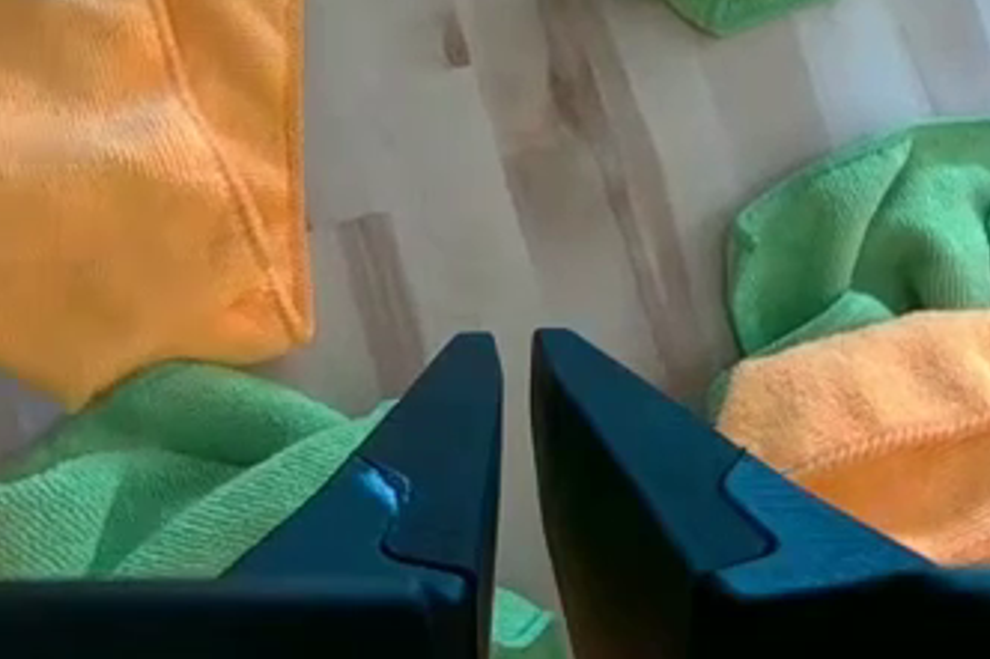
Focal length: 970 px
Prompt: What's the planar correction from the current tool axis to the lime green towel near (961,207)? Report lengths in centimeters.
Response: In the gripper's own frame, pointing the fingers straight at the lime green towel near (961,207) calls for a shift of 18.7 cm right and 6.9 cm down.

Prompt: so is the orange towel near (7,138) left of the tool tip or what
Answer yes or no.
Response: Yes.

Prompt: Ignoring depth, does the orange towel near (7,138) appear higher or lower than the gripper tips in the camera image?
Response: The orange towel near (7,138) is higher in the camera image.

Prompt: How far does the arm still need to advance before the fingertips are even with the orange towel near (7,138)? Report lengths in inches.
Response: The remaining forward travel before the fingers are even with the orange towel near (7,138) is 7.0 in.

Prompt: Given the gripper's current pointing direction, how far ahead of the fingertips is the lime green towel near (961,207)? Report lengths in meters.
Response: Along where the gripper points, the separation between its tips and the lime green towel near (961,207) is 0.250 m.

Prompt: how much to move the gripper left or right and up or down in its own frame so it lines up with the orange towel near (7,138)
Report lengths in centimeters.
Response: In the tool frame, pointing the fingers straight at the orange towel near (7,138) calls for a shift of 13.8 cm left and 2.2 cm down.

